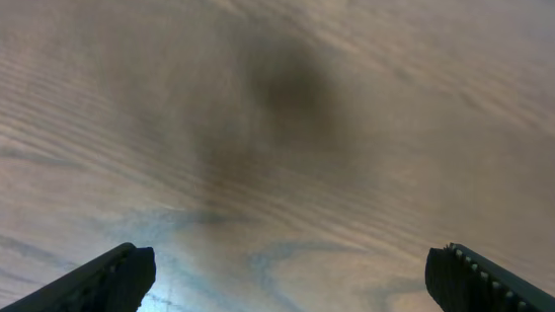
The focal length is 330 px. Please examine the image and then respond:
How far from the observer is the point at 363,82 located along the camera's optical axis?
332 mm

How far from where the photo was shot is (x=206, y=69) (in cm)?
30.4

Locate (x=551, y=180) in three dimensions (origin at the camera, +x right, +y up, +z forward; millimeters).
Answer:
(306, -28, 350)

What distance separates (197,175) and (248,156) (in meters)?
0.046

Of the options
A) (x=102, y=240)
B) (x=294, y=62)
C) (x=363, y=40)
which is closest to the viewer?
(x=102, y=240)

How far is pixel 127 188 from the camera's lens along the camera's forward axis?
10.66 inches

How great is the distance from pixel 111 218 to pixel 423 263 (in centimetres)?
27.5

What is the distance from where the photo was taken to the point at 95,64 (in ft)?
0.941

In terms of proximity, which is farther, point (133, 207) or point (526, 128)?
point (526, 128)

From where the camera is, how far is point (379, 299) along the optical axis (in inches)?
11.39

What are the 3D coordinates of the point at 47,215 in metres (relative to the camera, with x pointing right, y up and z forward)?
(-0.174, -0.045, 0.257)

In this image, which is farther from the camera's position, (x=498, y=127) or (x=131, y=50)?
(x=498, y=127)

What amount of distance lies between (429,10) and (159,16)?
29.7 cm

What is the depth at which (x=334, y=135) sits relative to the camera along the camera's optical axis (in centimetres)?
31.4

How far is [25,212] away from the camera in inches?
10.03

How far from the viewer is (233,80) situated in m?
0.307

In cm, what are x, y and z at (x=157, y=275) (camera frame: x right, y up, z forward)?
(-9.3, -9.2, 26.2)

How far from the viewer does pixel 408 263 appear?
0.301 meters

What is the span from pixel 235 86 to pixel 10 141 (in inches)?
7.14

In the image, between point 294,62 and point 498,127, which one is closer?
point 294,62

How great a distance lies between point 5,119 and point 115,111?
79mm

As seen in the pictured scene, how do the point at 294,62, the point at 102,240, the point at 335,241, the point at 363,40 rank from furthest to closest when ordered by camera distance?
the point at 363,40 → the point at 294,62 → the point at 335,241 → the point at 102,240

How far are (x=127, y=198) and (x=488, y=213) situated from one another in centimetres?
34.3
